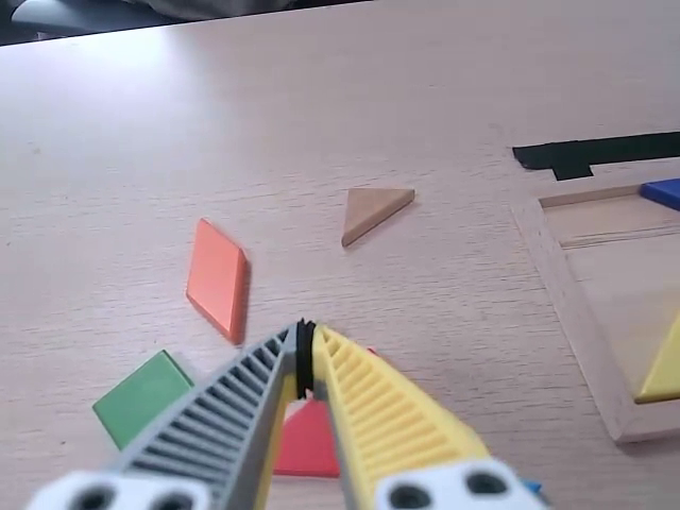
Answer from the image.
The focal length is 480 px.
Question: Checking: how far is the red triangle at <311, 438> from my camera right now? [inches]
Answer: 7.2 in.

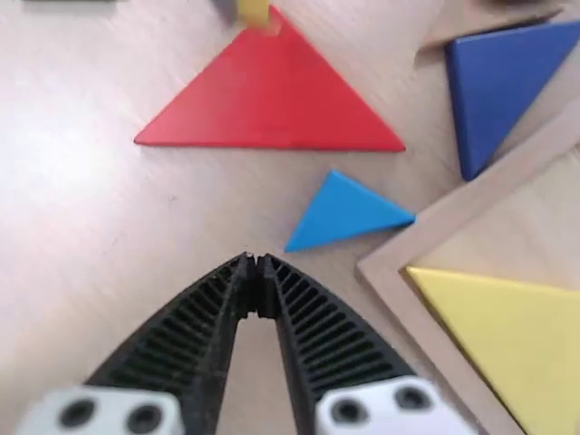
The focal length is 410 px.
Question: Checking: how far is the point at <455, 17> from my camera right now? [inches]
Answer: 5.6 in.

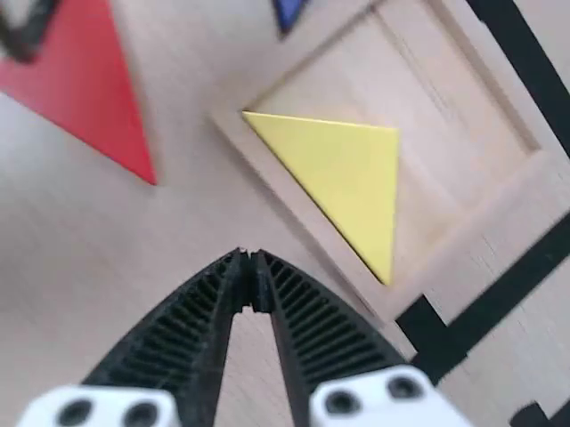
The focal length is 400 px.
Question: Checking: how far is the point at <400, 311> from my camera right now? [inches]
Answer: 7.2 in.

